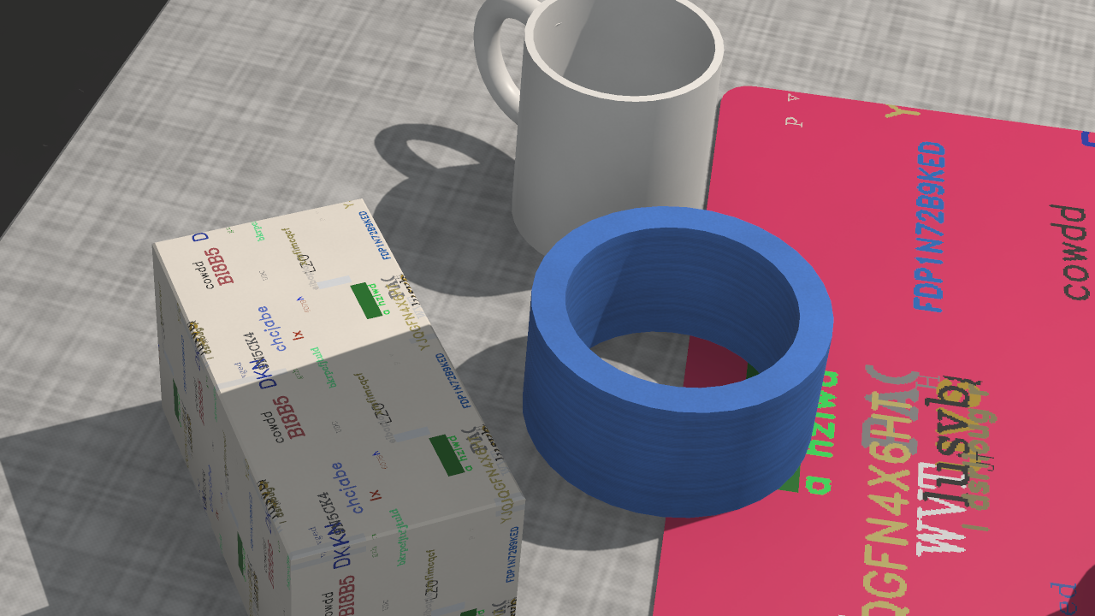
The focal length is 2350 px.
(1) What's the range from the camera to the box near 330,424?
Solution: 675 mm
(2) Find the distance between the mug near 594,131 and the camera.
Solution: 799 mm
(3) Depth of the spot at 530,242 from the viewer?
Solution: 849 mm
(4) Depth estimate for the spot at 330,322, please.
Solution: 707 mm
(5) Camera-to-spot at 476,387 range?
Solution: 795 mm
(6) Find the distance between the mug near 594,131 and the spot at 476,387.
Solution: 96 mm
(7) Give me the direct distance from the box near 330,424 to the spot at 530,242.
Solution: 191 mm
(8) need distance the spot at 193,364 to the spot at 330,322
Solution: 43 mm
